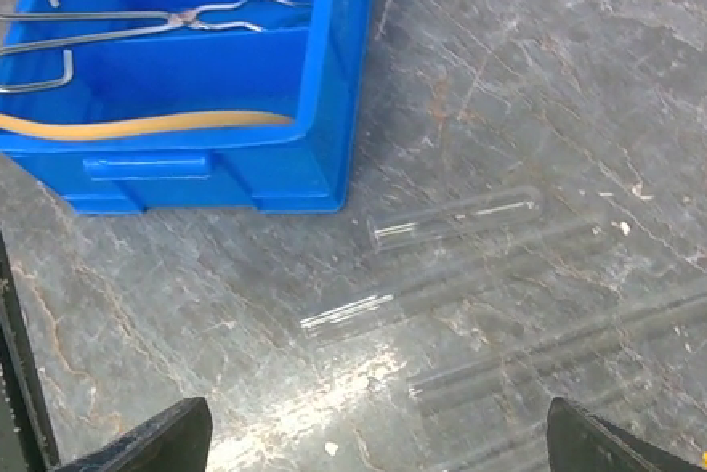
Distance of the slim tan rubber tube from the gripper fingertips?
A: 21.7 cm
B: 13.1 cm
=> A: 21.7 cm
